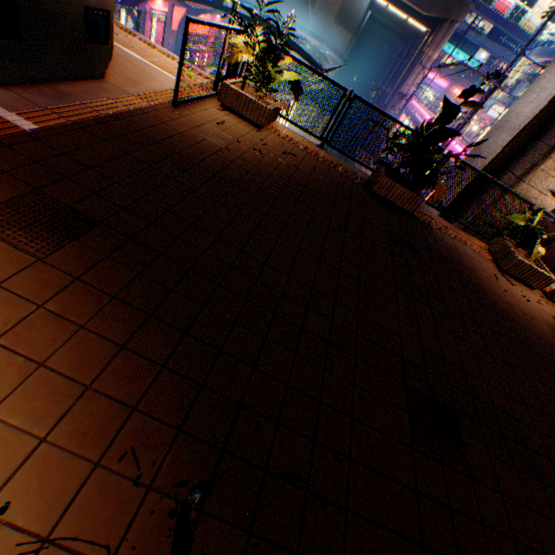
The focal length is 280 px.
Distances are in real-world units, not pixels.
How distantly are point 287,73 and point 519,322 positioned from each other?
6.29 meters

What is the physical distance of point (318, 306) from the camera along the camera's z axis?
9.46ft

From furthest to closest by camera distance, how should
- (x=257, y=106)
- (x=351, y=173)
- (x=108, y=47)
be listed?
1. (x=351, y=173)
2. (x=257, y=106)
3. (x=108, y=47)

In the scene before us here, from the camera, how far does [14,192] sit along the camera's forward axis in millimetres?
2254

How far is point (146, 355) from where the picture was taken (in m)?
1.85

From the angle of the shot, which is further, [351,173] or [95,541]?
[351,173]

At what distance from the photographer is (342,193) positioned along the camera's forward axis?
17.4 ft

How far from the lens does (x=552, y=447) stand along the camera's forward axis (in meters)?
2.96

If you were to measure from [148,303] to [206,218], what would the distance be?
51.3 inches

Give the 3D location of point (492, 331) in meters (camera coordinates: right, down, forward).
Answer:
(3.18, 0.80, 4.12)

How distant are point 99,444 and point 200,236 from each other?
1.91 m

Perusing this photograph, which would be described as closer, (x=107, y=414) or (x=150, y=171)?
(x=107, y=414)

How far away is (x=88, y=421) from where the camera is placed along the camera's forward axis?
4.91 ft

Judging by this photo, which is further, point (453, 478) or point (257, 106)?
point (257, 106)

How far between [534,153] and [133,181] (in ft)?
28.4

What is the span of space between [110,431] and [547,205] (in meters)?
9.76

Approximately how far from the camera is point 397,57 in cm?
5097

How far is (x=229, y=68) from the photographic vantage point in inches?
236

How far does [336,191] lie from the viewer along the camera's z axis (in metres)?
5.24

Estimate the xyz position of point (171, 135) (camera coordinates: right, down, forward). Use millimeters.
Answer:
(-1528, -2040, 3992)

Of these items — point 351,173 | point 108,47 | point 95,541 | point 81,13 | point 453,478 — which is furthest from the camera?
point 351,173

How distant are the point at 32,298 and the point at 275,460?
1.87m

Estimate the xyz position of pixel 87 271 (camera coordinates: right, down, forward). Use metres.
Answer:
(-1.42, -0.04, 2.06)
